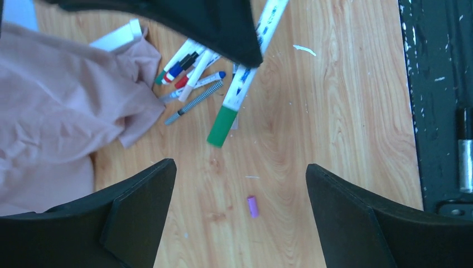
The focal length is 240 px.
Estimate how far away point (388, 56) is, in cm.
28.2
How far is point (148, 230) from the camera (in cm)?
10.9
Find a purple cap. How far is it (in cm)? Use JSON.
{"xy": [251, 198], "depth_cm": 36.2}
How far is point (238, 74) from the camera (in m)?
0.170
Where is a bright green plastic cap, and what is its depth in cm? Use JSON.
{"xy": [227, 114], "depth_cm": 17.4}
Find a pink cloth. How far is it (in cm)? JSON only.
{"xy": [79, 101], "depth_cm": 30.4}
